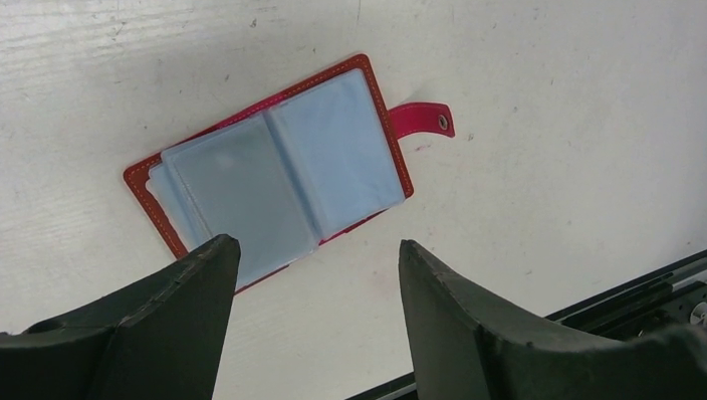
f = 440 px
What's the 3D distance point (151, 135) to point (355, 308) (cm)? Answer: ~18.9 cm.
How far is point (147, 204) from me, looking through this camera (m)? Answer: ~0.244 m.
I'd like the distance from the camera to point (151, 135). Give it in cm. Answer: ~23.5 cm.
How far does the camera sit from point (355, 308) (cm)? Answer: ~33.0 cm.
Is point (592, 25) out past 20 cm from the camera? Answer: Yep.
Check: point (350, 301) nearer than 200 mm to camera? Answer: Nope.
